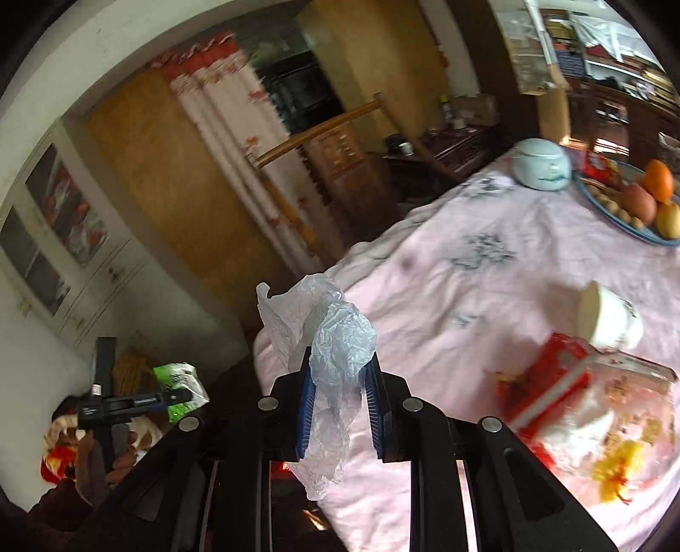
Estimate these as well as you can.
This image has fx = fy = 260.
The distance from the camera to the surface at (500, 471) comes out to 0.04 m.
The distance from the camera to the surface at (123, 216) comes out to 0.88 m.
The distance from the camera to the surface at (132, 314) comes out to 1.04 m.
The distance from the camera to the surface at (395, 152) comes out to 1.72 m.
